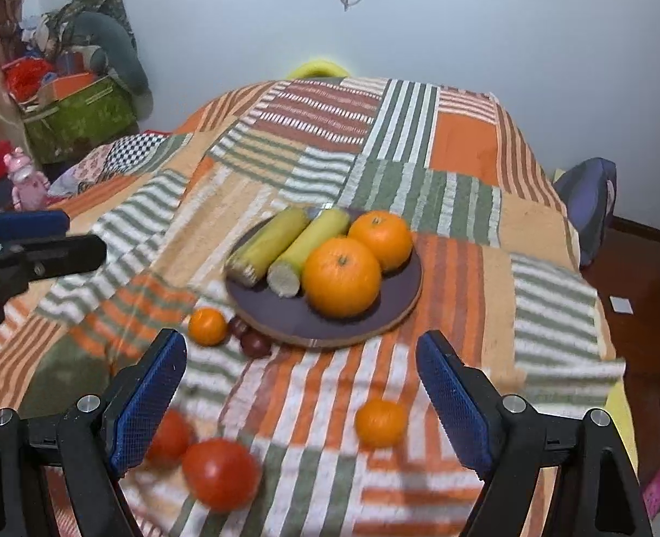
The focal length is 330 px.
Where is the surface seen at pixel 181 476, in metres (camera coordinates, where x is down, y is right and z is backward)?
(0.146, -0.098, -0.183)

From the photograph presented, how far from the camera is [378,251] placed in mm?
308

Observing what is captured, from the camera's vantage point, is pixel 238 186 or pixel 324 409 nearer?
pixel 324 409

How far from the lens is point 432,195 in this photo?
426 millimetres

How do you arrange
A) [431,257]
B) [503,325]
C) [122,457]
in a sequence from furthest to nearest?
[431,257] > [503,325] > [122,457]

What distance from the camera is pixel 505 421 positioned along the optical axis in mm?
68

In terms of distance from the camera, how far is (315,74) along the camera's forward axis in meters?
1.161

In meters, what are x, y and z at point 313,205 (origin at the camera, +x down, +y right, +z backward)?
(-0.077, -0.019, -0.411)

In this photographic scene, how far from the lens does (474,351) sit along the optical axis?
0.266m

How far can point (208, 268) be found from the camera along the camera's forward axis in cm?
32.9

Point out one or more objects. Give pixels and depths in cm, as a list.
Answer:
- blurred tomato (222, 473): 16.0 cm
- big orange (343, 275): 26.4 cm

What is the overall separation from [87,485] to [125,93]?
1.774 metres

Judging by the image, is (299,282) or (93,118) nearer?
(299,282)

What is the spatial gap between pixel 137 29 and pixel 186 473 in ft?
5.668

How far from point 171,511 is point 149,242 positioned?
0.307 meters

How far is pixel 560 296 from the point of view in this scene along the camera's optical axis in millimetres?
308

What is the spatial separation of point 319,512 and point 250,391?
4.23 inches

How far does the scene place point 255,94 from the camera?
536 millimetres
